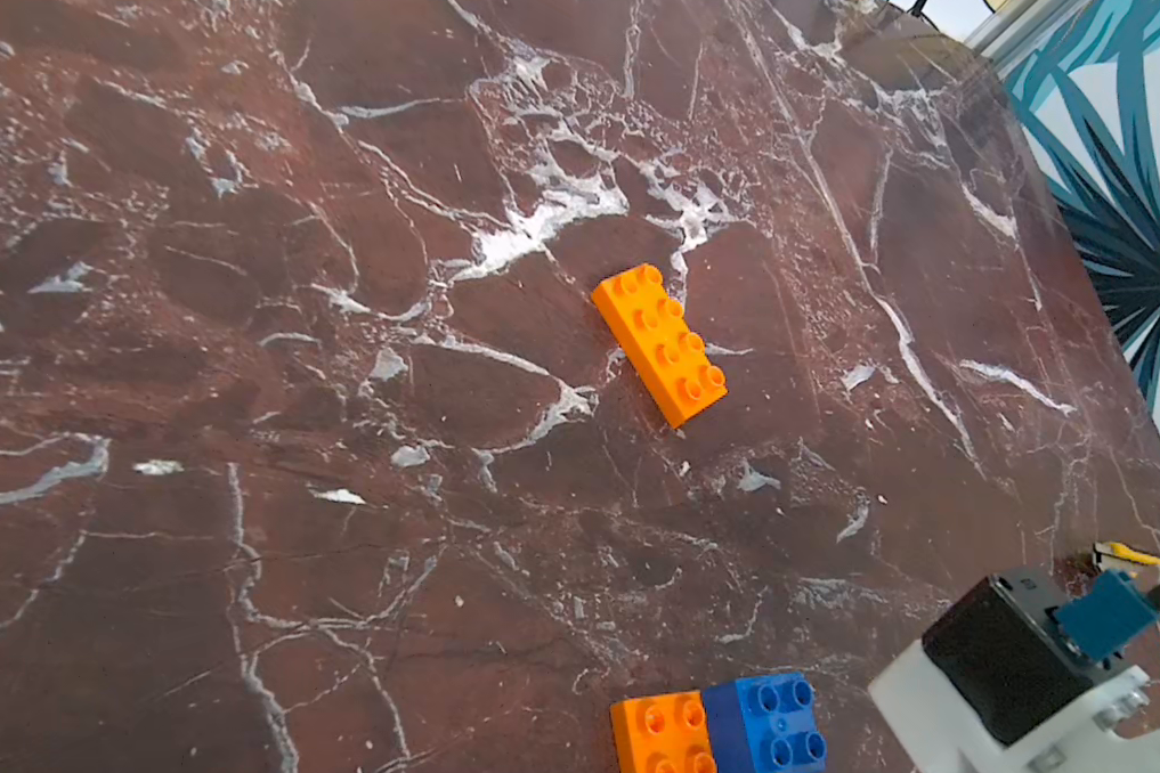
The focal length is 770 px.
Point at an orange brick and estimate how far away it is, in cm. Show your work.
Pixel: (645, 315)
Edges: (619, 275), (702, 410)
Size in the image = sqrt((702 - 619)^2 + (410 - 275)^2) = 158 px
Real size: about 6.2 cm
Distance = focal length * real size / size in the image = 770 * 6.2 / 158 = 30.2 cm
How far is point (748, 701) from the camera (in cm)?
25.2
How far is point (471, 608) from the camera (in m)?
0.24
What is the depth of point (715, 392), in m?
0.33
